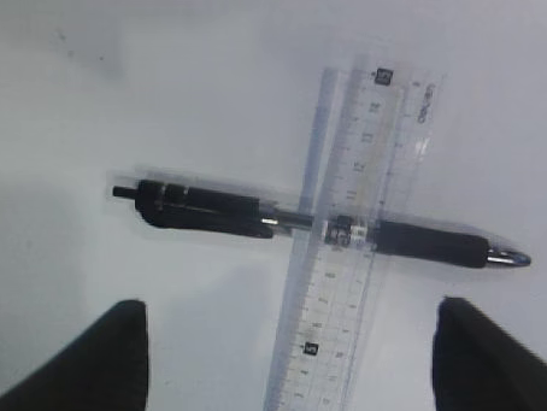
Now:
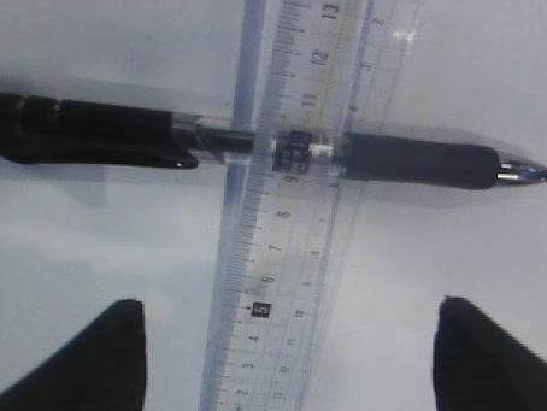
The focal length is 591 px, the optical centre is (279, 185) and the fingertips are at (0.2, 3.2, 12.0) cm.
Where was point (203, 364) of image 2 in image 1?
[265, 392]
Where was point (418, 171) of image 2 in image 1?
[428, 250]
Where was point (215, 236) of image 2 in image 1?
[281, 292]
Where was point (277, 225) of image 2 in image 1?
[325, 283]
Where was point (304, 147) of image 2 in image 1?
[347, 227]
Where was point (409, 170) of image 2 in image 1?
[421, 249]
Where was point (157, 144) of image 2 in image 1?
[247, 219]
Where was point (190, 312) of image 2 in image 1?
[259, 347]
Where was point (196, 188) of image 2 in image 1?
[271, 254]
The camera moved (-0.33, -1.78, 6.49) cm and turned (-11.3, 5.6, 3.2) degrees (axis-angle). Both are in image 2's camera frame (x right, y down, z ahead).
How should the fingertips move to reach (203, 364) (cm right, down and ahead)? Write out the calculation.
Same point in image 1: (265, 392)
Lens distortion: small
Corrected for the turn = (265, 392) rotated by (11.3, -5.6, -3.2) degrees = (217, 271)
Parallax in y = 271 - 364 = -93 px
Pixels from centre = 271 - 185 = 86 px
Depth = (focal length * move down - pixels from centre * move ahead) / parallax = (591 * (-1.78) - 86 * 6.49) / (-93) = (-1051.98 - 558.14) / (-93) = -1610.12 / (-93) = 17.3 cm
Right of the camera = (x - centre x) * depth / focal length = (203 - 279) * 17.3 / 591 = -2.2 cm
Down from the camera = (y - centre y) * depth / focal length = (364 - 185) * 17.3 / 591 = 5.2 cm
Offset = (right, down, depth) - fingertips = (-2.2, 5.2, 17.3) - (0.2, 3.2, 12.0) = (-2.4, 2.0, 5.3) cm
Between the fingers? no
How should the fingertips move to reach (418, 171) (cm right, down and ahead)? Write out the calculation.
Same point in image 1: (428, 250)
Lens distortion: small
Corrected for the turn = (428, 250) rotated by (11.3, -5.6, -3.2) degrees = (368, 126)
Parallax in x = 368 - 418 = -50 px
Pixels from centre = 368 - 279 = 89 px
Depth = (focal length * move right - pixels from centre * move ahead) / parallax = (591 * (-0.33) - 89 * 6.49) / (-50) = (-195.03 - 577.61) / (-50) = -772.64 / (-50) = 15.5 cm
Right of the camera = (x - centre x) * depth / focal length = (418 - 279) * 15.5 / 591 = 3.6 cm
Down from the camera = (y - centre y) * depth / focal length = (171 - 185) * 15.5 / 591 = -0.4 cm
Offset = (right, down, depth) - fingertips = (3.6, -0.4, 15.5) - (0.2, 3.2, 12.0) = (3.4, -3.6, 3.5) cm
Between the fingers? no
